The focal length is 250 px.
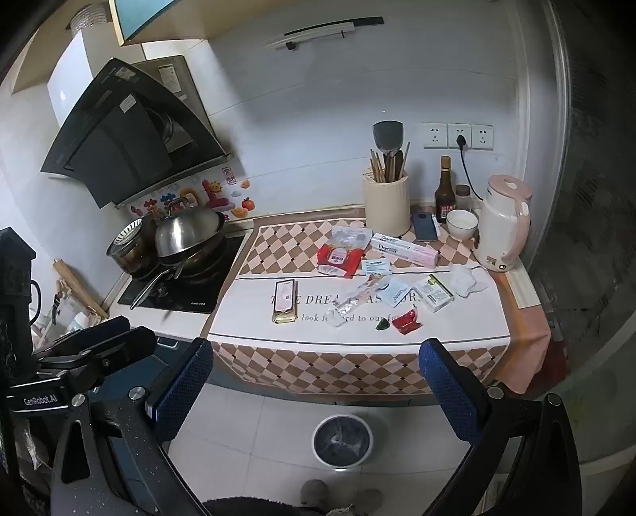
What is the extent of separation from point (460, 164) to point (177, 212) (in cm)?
99.6

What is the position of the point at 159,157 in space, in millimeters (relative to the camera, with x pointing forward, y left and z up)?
(573, 475, 337)

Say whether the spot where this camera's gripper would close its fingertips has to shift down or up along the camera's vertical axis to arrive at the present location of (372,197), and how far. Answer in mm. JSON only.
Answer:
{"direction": "up", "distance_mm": 252}

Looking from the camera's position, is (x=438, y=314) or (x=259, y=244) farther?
(x=259, y=244)

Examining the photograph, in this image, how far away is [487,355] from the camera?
17.88 inches

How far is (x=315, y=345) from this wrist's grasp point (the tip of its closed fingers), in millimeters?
459

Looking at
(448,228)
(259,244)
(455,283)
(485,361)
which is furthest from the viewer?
(259,244)

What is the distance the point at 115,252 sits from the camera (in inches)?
30.80

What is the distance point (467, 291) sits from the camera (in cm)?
54.8

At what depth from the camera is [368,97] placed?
59.2 cm

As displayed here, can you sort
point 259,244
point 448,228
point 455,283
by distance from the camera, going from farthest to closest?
point 259,244 > point 448,228 > point 455,283

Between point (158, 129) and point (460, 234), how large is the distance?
1024mm

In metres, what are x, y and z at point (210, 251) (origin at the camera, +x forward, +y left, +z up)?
(0.787, 0.365, 0.059)

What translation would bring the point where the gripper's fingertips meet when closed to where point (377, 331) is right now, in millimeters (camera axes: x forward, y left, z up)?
(421, -141, -111)

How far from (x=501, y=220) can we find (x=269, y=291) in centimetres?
67.3

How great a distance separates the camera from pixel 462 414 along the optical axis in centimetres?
6.7

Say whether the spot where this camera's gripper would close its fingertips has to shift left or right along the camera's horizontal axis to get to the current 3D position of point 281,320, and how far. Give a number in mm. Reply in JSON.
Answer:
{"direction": "left", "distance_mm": 97}

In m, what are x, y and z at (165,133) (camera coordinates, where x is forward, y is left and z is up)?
(0.613, 0.506, 0.452)

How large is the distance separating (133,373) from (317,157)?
4.435 feet

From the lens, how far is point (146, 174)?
616 mm

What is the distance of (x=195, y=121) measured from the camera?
58.3cm

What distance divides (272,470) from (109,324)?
1210 millimetres

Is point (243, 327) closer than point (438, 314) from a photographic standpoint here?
No

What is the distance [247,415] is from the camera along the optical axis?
3.784 feet

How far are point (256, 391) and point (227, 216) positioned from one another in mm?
877

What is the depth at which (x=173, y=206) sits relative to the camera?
1.013m

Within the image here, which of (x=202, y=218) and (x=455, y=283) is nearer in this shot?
(x=455, y=283)
